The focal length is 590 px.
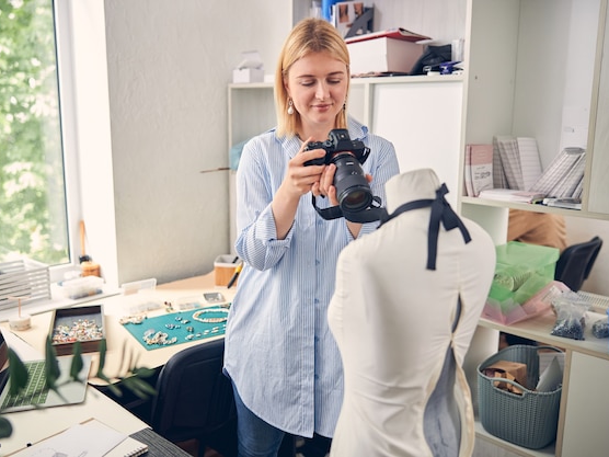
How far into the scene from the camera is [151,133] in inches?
103

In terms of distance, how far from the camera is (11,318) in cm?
214

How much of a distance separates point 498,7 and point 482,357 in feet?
4.00

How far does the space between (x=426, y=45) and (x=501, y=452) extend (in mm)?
1457

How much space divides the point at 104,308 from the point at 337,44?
1.42 m

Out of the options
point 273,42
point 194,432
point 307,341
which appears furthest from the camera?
point 273,42

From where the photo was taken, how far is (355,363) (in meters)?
0.92

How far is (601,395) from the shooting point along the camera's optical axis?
67.0 inches

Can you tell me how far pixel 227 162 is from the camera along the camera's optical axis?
292 cm

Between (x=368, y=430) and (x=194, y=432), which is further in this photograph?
(x=194, y=432)

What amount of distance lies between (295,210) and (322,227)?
134 millimetres

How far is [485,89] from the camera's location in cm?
198

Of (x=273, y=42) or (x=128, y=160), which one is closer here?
(x=128, y=160)

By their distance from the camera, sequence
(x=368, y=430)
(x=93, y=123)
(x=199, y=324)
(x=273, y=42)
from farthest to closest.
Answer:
(x=273, y=42) > (x=93, y=123) > (x=199, y=324) > (x=368, y=430)

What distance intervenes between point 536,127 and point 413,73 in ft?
1.54

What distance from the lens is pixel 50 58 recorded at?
8.47 feet

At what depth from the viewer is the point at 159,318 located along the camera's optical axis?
7.31 feet

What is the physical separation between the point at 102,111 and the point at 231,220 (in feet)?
2.68

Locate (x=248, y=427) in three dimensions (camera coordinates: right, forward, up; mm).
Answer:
(-148, 1556, -523)

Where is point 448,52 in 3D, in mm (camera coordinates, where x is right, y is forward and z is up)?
(508, 2086, 622)

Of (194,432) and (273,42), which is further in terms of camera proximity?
(273,42)

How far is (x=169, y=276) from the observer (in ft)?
9.14

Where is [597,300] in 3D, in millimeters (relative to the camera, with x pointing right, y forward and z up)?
(1011, 2037, -249)
